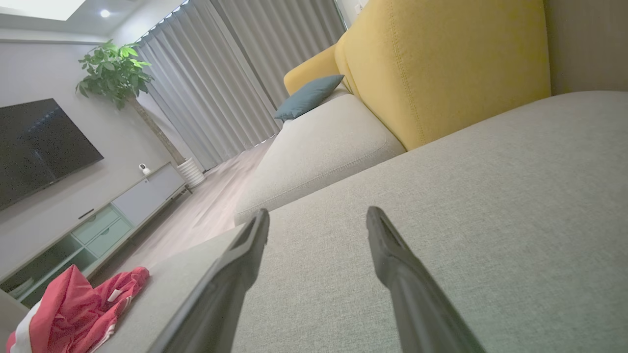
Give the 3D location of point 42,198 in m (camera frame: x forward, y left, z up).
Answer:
(2.006, 2.388, -0.018)

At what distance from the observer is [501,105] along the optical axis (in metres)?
0.500

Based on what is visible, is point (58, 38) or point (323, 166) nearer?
point (323, 166)

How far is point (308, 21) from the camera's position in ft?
10.506

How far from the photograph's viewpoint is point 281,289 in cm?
29.3

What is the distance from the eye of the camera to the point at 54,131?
2210 mm

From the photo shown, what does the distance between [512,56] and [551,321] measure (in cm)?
52.4

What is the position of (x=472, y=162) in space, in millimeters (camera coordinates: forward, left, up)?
(324, -215, 46)

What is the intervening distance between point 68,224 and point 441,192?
3.040 m

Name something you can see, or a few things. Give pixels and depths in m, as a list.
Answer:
- plant (115, 74): 2.791 m
- garment (78, 304): 0.426 m

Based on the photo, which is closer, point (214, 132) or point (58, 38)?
point (58, 38)

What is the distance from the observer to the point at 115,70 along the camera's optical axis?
9.115 ft

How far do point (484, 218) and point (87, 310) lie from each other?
658 millimetres

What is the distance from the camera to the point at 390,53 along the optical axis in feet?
1.645

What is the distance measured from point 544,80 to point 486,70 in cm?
14.1

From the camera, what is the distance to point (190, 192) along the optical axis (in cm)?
327.6

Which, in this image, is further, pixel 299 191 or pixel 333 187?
pixel 299 191

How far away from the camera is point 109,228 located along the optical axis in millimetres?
2103
